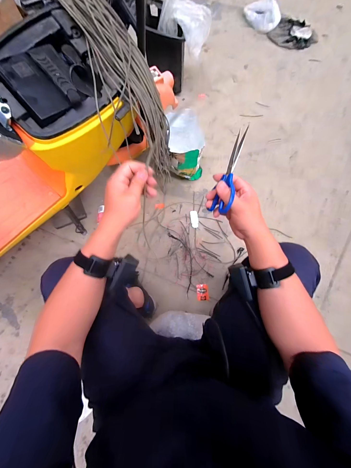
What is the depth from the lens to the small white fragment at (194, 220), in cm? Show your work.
Edge pixels: (193, 210), (195, 228)
True size across the view ≈ 9.3 cm
Apparent size = √((195 - 193)² + (228 - 210)²) = 18 px
Focal length ≈ 190 px
Depth = focal length × true size / apparent size = 190 × 9.3 / 18 = 98.2 cm
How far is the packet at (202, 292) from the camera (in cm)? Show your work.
Edge pixels: (202, 284), (202, 300)
True size across the view ≈ 7.7 cm
Apparent size = 300 - 284 = 16 px
Depth = focal length × true size / apparent size = 190 × 7.7 / 16 = 91.4 cm
